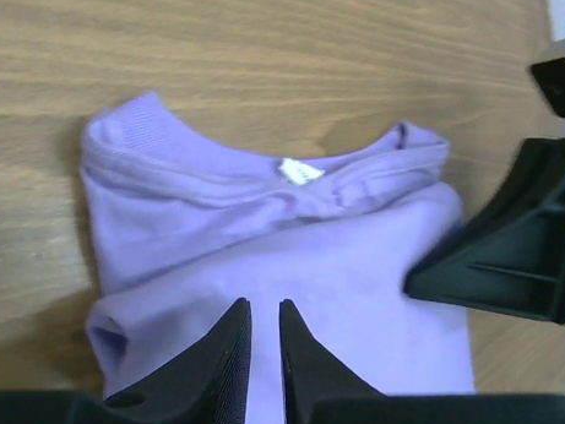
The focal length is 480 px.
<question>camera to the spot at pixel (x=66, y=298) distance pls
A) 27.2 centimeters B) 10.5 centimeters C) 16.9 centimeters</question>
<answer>C</answer>
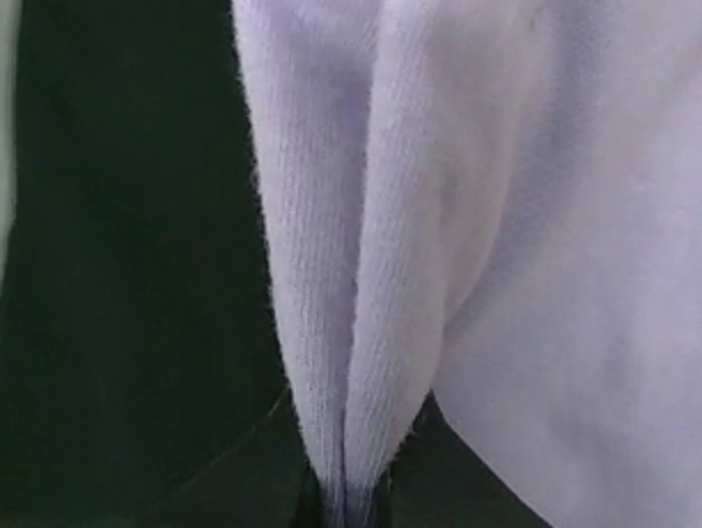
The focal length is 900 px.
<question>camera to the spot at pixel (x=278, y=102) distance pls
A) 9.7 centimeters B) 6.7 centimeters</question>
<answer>A</answer>
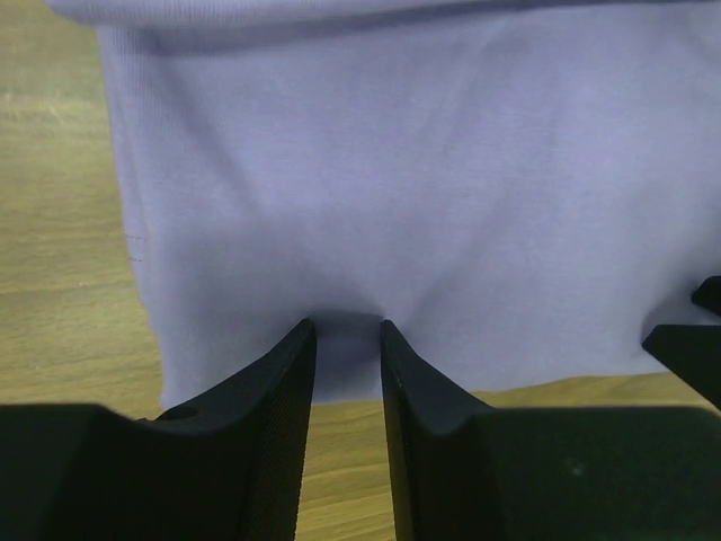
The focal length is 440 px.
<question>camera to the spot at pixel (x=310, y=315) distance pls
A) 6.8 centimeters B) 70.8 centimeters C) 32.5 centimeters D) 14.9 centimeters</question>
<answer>D</answer>
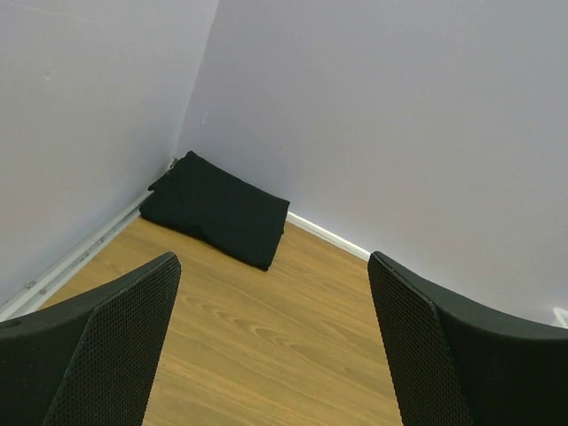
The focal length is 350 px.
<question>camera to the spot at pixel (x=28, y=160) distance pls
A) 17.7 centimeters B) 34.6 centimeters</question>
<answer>B</answer>
